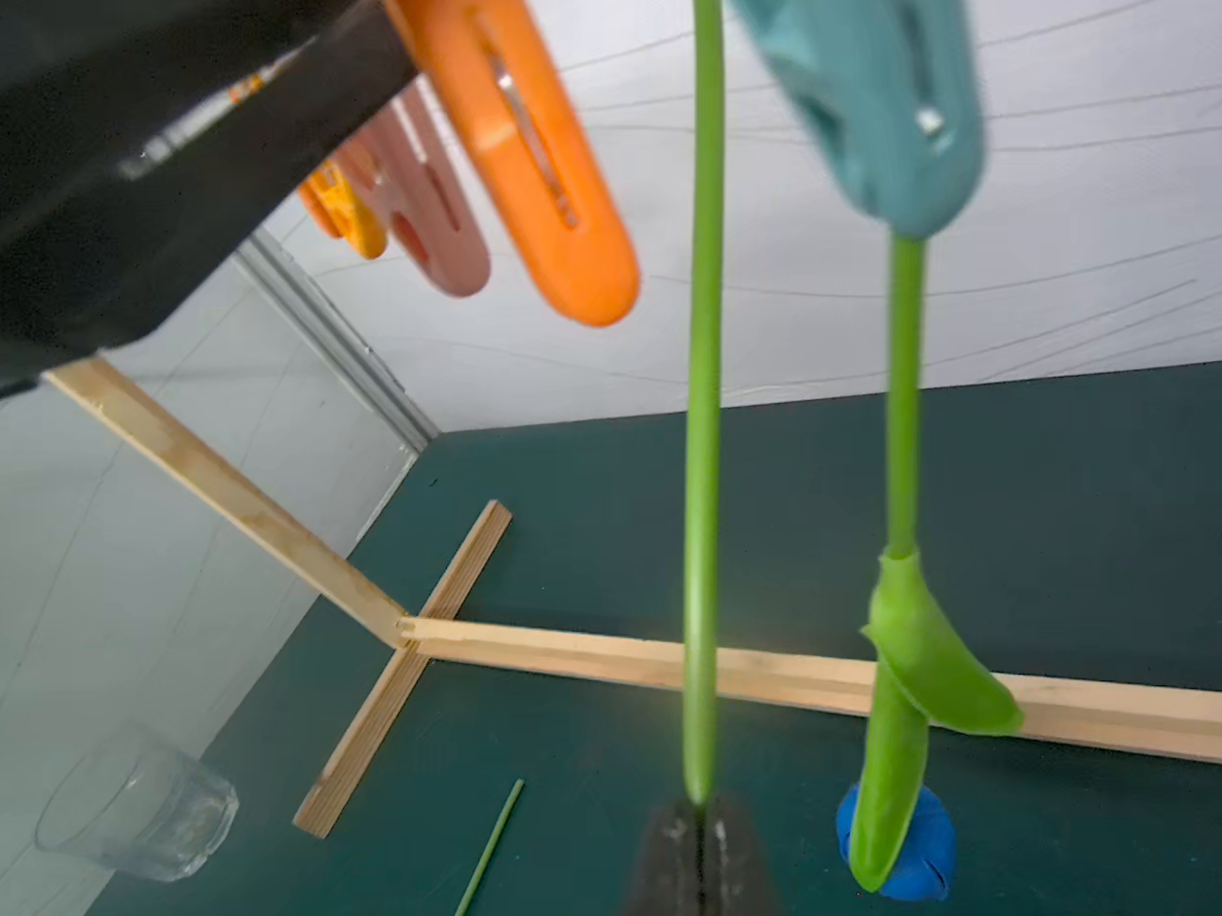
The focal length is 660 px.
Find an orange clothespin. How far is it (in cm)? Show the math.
Position in the image: (499, 134)
Edges: (466, 149), (568, 100)
Apparent size = √((568 - 466)² + (149 - 100)²) = 113 px
True size ≈ 1.6 cm
Depth = focal length × true size / apparent size = 660 × 1.6 / 113 = 9.3 cm
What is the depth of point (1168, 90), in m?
0.352
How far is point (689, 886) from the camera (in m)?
0.077
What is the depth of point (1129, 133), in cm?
37.2
